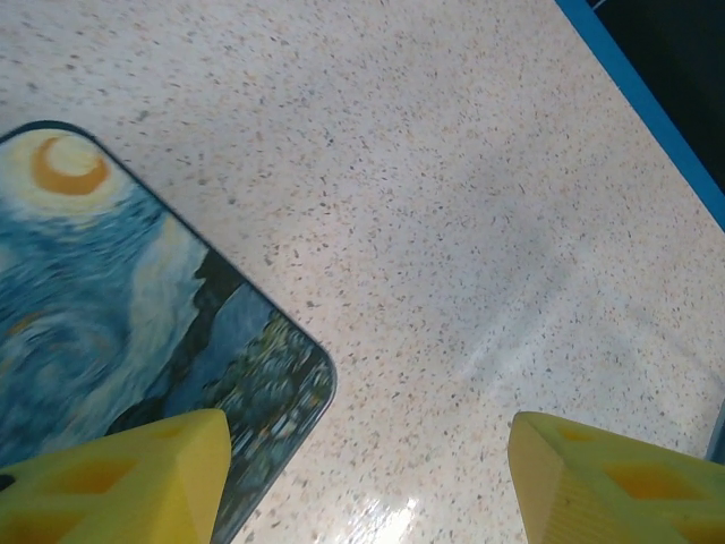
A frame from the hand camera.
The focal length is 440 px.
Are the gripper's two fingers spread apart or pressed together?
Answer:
Spread apart
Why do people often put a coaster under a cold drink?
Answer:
It keeps water that forms on the outside of the glass from marking the table.
camera to the surface at 486,419 distance pls
A rough figure will do. Reply in plain English.
Answer:
The estimated depth of the surface at 486,419 from the camera is 10in.
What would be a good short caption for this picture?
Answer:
Gripper above a speckled tabletop
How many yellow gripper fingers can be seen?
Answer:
Two
Tell me if the point at 124,296 is beyond 3.8in from the camera. Answer yes or no.
Answer:
yes
